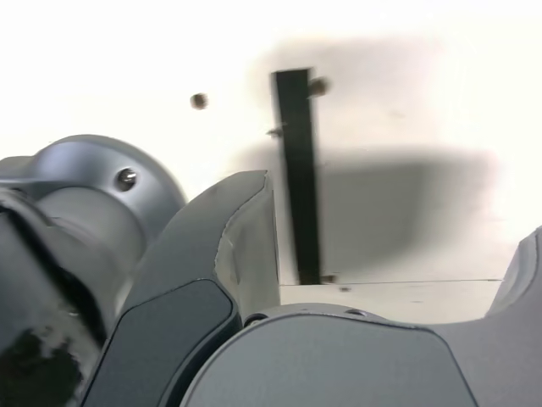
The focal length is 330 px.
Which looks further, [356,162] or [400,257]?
[400,257]

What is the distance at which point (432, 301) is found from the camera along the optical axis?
0.244m

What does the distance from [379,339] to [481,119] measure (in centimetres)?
16.3

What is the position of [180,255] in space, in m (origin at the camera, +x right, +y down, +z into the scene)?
(-0.022, 0.013, 0.082)

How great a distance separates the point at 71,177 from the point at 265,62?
12.3 cm

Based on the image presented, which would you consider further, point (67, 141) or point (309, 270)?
point (309, 270)

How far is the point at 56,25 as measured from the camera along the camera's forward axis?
16.2cm

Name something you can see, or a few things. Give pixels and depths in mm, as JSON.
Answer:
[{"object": "black strip", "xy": [301, 170], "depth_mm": 194}]

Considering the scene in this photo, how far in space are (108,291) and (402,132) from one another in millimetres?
172

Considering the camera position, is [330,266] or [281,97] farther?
[330,266]

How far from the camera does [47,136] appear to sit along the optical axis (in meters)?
0.195

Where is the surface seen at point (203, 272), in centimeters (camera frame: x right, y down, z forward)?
(-1.5, 1.6, 7.7)

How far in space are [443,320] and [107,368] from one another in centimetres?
26.1

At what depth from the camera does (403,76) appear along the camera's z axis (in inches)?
6.42

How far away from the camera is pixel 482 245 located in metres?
0.214

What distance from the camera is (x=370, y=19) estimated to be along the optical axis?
0.151m

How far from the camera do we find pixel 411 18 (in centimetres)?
14.9

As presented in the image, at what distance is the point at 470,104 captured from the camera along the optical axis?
0.168 m
